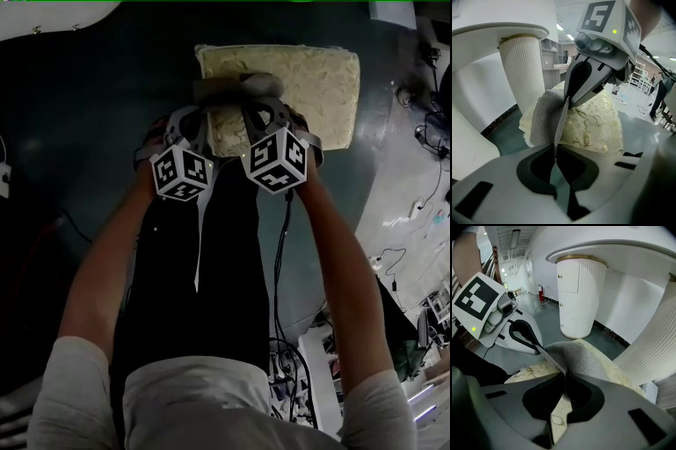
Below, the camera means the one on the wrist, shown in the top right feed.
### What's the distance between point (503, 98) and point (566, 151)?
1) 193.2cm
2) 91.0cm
2

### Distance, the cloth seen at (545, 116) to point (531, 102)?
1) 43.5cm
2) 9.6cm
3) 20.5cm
1

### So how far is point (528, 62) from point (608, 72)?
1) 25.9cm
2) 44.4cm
2

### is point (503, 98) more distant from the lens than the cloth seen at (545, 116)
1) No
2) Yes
2

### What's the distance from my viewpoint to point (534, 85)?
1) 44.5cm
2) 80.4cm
1

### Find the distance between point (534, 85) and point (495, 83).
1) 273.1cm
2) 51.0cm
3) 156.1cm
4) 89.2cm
2

